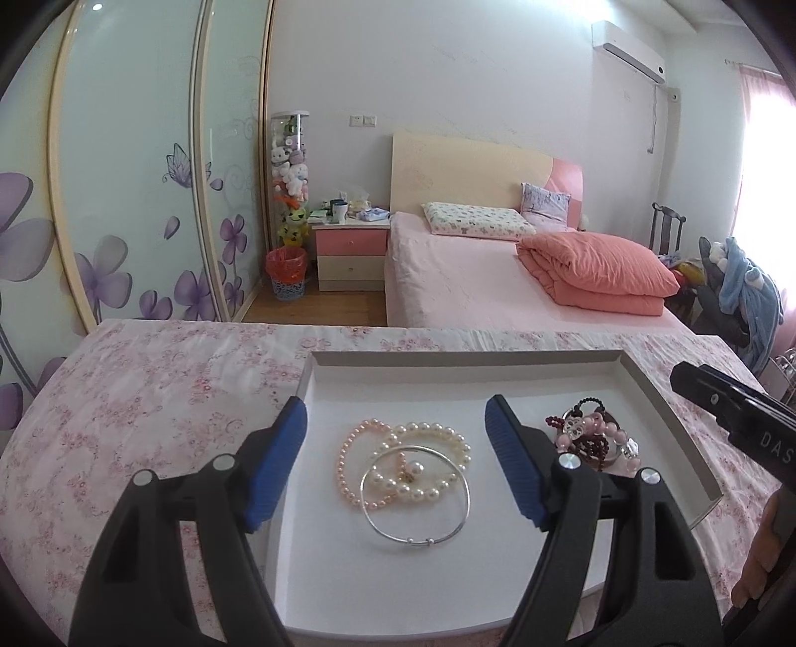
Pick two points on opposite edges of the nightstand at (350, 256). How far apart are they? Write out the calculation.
True span: about 45.6 cm
Edge pixels: (350, 218), (350, 290)
Span in the image = 290 - 218 = 72 px
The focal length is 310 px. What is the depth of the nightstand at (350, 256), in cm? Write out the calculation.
Distance = focal length * true span / span in the image = 310 * 45.6 / 72 = 196.3 cm
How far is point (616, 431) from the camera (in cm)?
19.4
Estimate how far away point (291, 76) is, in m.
1.445
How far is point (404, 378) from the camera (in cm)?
25.6
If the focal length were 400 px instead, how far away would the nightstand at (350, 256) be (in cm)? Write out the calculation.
Distance = focal length * true span / span in the image = 400 * 45.6 / 72 = 253.3 cm
